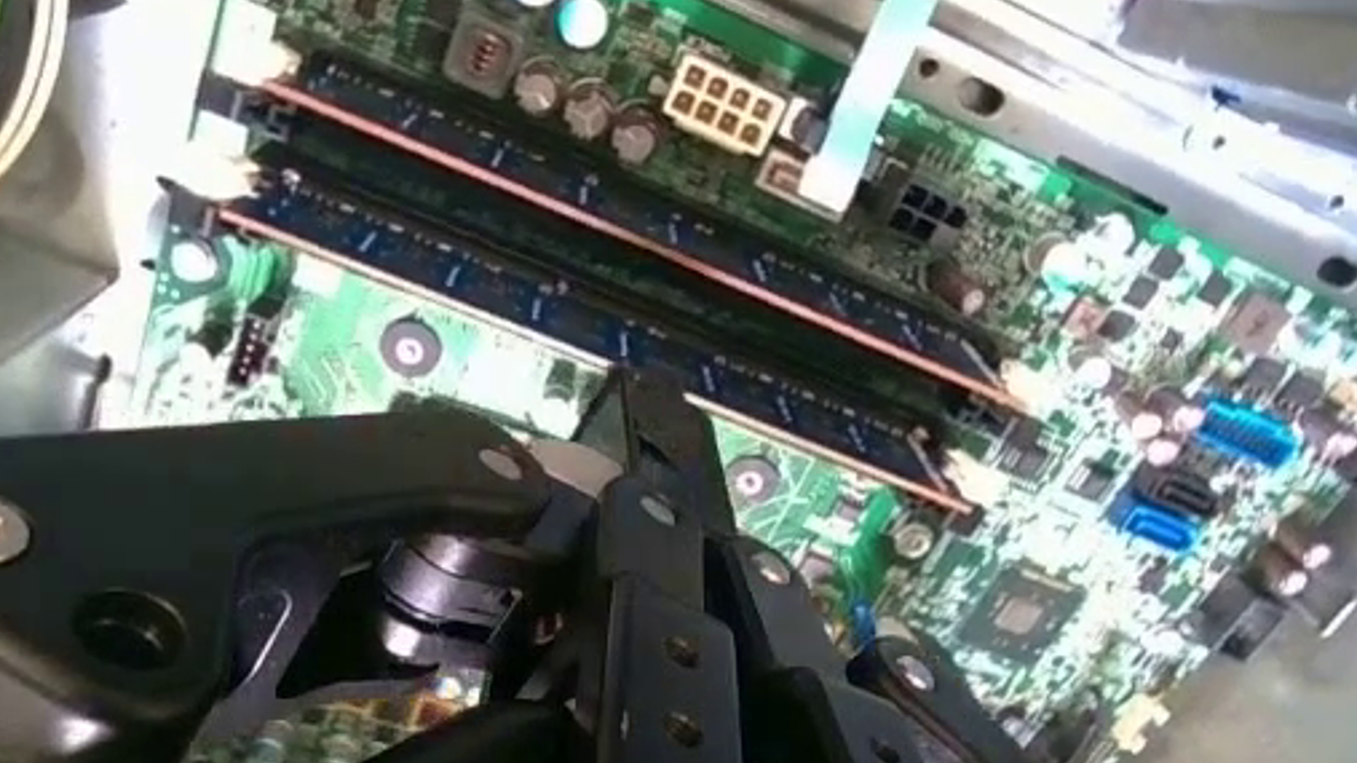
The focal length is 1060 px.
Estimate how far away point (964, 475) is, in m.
0.204
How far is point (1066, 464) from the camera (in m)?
0.222
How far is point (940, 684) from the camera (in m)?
0.117
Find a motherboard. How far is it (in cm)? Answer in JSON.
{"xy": [1037, 429], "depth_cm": 19.5}
